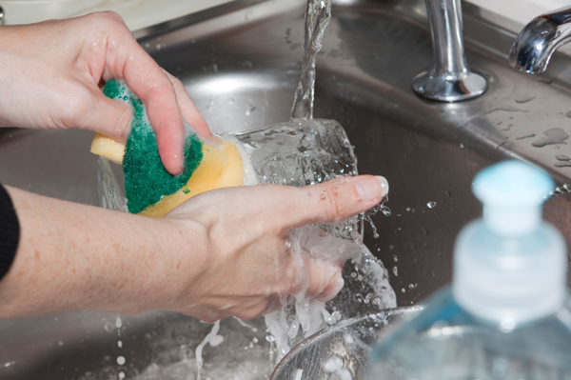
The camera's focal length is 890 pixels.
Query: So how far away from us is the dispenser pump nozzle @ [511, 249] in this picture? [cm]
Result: The dispenser pump nozzle @ [511, 249] sits about 29.6cm away.
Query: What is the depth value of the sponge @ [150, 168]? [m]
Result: The camera is 0.495m from the sponge @ [150, 168].
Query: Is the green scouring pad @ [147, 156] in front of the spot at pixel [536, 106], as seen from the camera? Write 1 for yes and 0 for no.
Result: 1
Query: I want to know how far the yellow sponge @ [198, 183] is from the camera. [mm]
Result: Its depth is about 499mm.
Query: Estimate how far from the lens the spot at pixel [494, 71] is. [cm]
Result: 62.3cm or so.
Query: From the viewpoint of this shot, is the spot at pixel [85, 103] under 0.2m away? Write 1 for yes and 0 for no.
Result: 0
